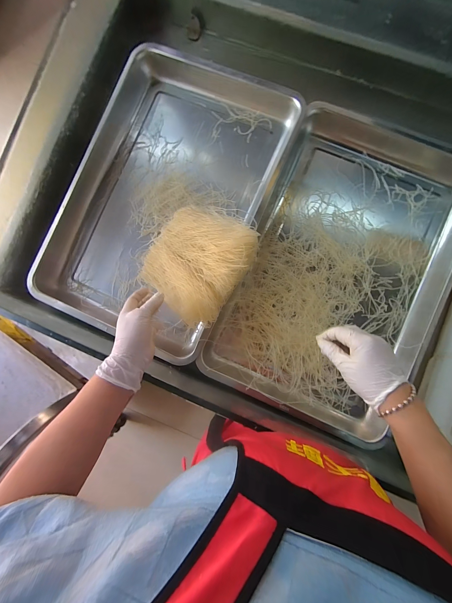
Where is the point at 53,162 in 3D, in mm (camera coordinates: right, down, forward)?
(-359, -288, 505)

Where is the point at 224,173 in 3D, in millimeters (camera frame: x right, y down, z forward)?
(-3, -284, 540)

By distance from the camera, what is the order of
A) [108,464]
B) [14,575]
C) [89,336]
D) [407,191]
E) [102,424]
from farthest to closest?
[108,464]
[407,191]
[89,336]
[102,424]
[14,575]

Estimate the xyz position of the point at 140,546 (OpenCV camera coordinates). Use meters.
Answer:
(-0.060, 0.172, 0.171)

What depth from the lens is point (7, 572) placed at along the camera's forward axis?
6.67 inches

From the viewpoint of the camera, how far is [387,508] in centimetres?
21.8

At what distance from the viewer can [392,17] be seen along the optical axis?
422mm

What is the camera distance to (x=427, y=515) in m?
0.274

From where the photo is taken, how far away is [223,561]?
161mm

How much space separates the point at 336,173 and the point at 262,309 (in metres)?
0.333

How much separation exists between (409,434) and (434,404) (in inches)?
9.51

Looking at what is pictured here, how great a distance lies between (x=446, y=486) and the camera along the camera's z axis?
25.2 cm

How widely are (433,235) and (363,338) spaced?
373mm

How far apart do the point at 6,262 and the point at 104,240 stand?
18.4 cm

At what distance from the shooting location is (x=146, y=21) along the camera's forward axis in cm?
53.5

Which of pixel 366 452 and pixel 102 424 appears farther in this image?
pixel 366 452

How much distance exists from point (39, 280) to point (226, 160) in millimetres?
478

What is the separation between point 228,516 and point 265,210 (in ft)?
1.544

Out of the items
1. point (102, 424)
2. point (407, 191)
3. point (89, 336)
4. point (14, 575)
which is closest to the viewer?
point (14, 575)

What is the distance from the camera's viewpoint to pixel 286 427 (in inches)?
17.88

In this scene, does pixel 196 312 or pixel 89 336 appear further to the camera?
pixel 89 336

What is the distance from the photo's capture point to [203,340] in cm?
47.6

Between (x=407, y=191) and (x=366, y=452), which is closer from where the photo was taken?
(x=366, y=452)
